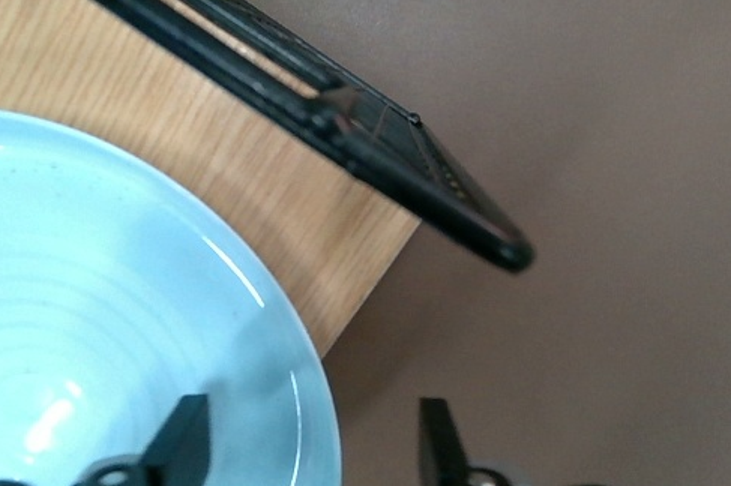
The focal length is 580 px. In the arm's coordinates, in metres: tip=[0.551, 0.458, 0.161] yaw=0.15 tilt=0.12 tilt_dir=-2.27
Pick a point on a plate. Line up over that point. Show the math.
Plate: pixel (59, 293)
Spot straight below the gripper: (316, 428)
Offset right in the image: about -0.072 m
Offset up in the image: about 0.038 m
Image right, in the arm's axes = (cos(yaw), sin(yaw)) = (cos(0.15), sin(0.15)) = (0.989, 0.149)
Image up, in the arm's axes = (-sin(yaw), cos(yaw)) = (-0.149, 0.989)
Move = offset right * image right + offset up * image up = -0.072 * (0.989, 0.149) + 0.038 * (-0.149, 0.989) = (-0.077, 0.027) m
Target = tip + move = (0.551, 0.458) + (-0.077, 0.027) = (0.474, 0.485) m
Distance to move = sqrt((-0.077)^2 + 0.027^2) = 0.082 m
Lined up before the move (within 0.02 m)? 0.082 >= 0.02, so no
